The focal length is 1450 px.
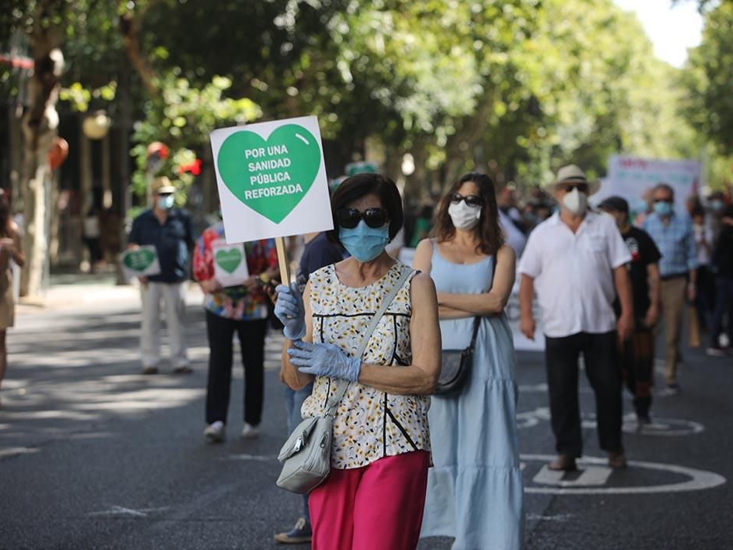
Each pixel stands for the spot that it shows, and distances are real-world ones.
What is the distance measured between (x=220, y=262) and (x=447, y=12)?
1938cm

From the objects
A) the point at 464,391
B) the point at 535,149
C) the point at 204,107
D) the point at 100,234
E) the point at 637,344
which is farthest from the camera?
the point at 535,149

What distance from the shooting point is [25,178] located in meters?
24.0

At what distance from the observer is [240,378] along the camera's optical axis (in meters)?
14.2

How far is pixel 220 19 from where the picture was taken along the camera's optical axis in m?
28.5

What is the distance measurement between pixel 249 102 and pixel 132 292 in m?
4.30

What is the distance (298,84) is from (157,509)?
24973mm

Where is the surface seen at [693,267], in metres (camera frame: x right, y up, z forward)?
(3.14, 0.07, 13.86)

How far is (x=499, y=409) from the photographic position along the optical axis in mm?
6677

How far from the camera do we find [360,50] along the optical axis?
29.3 meters

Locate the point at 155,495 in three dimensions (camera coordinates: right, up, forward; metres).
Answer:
(-1.20, -1.25, 8.24)

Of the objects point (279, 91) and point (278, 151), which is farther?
point (279, 91)

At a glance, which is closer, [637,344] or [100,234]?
[637,344]

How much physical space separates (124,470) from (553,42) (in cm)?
3020

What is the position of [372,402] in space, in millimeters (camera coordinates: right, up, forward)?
(19, -397, 4516)

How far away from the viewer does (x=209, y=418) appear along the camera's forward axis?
10.1 m

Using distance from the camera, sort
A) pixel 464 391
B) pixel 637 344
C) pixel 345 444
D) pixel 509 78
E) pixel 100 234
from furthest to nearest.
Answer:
pixel 509 78 > pixel 100 234 > pixel 637 344 > pixel 464 391 > pixel 345 444

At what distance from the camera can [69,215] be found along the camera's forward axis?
124ft

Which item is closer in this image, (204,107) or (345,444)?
(345,444)

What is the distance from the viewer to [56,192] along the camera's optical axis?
1390 inches

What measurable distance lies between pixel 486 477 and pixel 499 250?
1.15 meters

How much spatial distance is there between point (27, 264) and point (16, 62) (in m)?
6.22

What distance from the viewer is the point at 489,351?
681 centimetres
